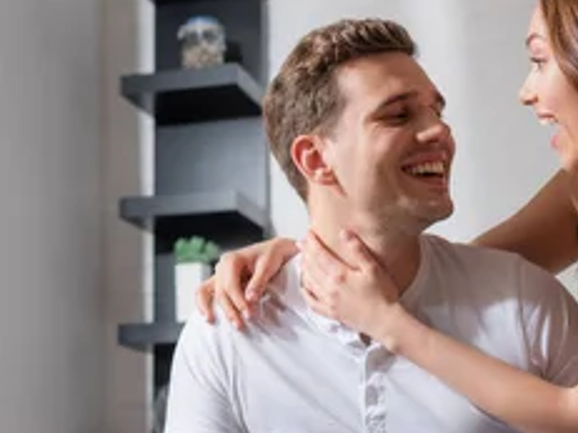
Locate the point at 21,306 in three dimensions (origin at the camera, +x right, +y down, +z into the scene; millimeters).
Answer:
(-593, 199, 3220)

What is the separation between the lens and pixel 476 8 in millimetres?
3460

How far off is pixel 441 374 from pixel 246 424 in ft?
0.78

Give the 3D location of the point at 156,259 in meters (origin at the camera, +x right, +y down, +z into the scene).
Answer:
(-0.33, 0.10, 3.59)

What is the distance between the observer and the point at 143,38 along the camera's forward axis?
12.3 ft

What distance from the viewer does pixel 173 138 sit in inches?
144

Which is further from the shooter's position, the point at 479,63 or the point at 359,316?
the point at 479,63

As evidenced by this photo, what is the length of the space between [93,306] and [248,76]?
679 millimetres

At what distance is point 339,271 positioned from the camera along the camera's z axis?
1642 mm

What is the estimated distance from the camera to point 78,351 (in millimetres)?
3471

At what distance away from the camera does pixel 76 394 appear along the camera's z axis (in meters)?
3.43

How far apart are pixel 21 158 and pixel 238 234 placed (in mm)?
554

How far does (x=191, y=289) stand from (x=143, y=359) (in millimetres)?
336

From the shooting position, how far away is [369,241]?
1.75m

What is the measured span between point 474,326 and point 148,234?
6.66ft

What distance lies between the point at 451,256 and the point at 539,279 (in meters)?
0.11

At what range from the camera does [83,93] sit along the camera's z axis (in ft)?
12.0

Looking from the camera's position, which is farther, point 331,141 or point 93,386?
point 93,386

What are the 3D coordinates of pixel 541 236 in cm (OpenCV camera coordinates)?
(34, 3, 201)

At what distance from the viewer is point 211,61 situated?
11.4ft
